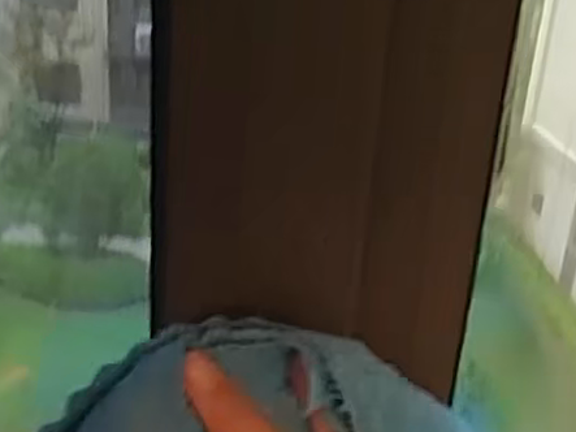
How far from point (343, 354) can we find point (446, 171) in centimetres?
7.2

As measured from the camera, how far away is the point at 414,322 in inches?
12.17

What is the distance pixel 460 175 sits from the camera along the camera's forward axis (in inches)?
11.78

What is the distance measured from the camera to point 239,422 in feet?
0.971

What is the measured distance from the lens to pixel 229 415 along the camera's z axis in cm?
29.5

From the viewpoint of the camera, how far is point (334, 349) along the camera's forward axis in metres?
0.291

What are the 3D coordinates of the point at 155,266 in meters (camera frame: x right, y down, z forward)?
(-0.046, 0.018, 0.310)

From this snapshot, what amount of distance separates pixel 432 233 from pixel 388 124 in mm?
44

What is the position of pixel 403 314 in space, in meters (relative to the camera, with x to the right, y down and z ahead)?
(0.042, 0.035, 0.306)

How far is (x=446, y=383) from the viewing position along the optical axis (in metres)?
0.329

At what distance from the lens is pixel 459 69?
28.6cm

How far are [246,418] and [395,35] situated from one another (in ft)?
0.449

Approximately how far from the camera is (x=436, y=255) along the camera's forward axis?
30.5cm

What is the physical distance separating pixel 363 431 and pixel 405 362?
3.5cm

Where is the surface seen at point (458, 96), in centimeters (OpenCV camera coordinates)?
(5.7, -3.9, 28.8)

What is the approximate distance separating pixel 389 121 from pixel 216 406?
11.2cm

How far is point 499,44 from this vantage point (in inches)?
11.40
